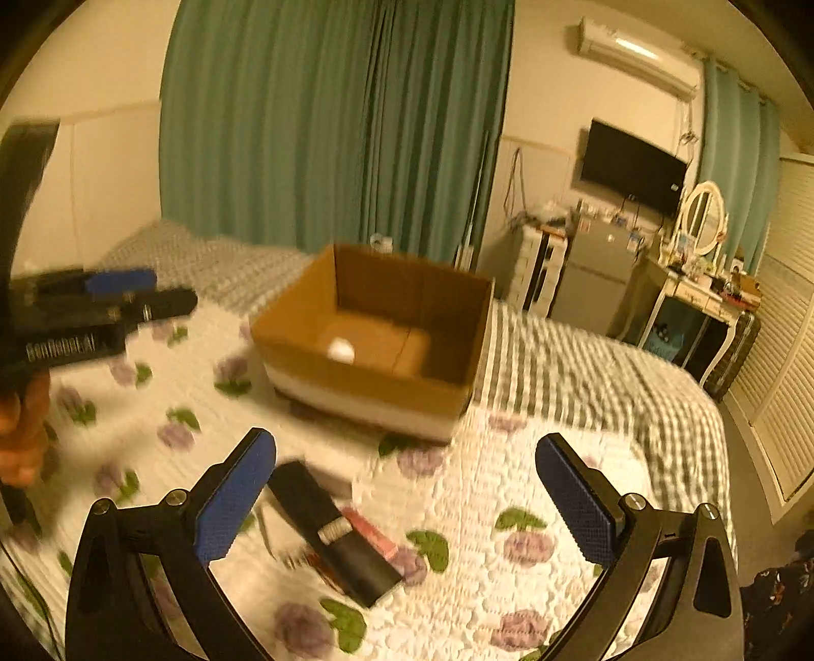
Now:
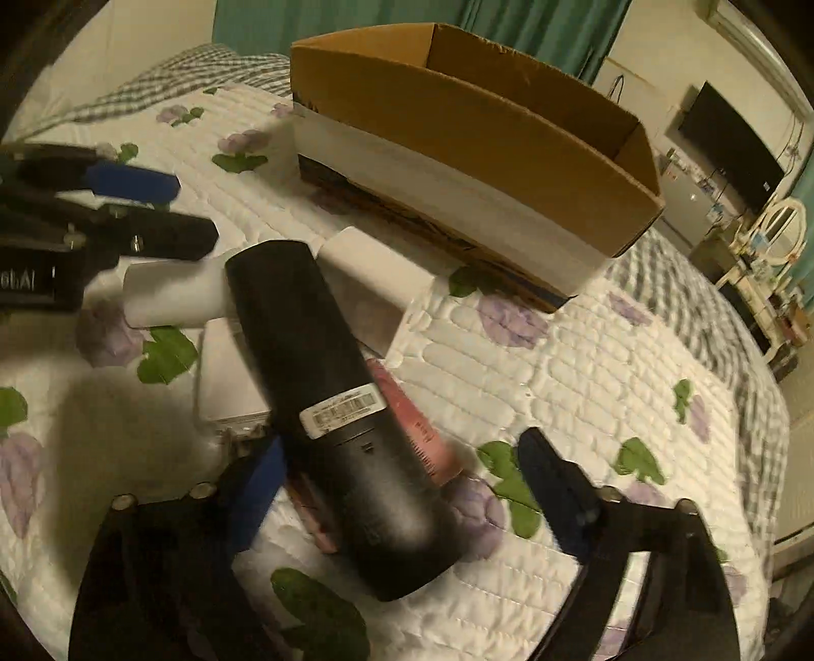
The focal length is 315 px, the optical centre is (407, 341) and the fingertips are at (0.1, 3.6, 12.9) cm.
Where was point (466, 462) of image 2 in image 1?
[401, 543]
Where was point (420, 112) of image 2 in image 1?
[333, 375]
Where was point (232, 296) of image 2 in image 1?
[273, 493]
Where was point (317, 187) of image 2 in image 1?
[289, 400]
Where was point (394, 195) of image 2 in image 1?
[334, 408]
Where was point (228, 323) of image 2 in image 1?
[272, 503]
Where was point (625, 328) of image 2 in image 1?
[502, 438]
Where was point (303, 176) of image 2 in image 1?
[279, 395]
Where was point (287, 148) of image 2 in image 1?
[261, 372]
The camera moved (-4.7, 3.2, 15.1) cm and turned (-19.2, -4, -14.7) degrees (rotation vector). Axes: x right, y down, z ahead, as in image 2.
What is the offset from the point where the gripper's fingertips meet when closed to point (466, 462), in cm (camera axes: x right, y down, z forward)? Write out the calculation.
In image 1: (401, 543)
Lens distortion: too large to triangulate
Estimated depth ~ 12.8 cm
Right of the camera ~ 2.6 cm
Down from the camera ~ 5.3 cm
From the fingertips = (right, down, depth) - fingertips = (2.6, 5.3, 12.8) - (0.1, 3.6, 12.9) = (2.5, 1.7, -0.1) cm
Is that point where the fingertips would close? maybe
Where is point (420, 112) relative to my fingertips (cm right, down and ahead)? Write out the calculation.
In image 1: (333, 375)
Lens distortion: too large to triangulate
Estimated depth ~ 11.8 cm
Right of the camera ~ 0.6 cm
Down from the camera ~ -10.7 cm
From the fingertips = (right, down, depth) - fingertips = (0.6, -10.7, 11.8) - (0.1, 3.6, 12.9) = (0.5, -14.3, -1.1) cm
Is that point where the fingertips would close? no
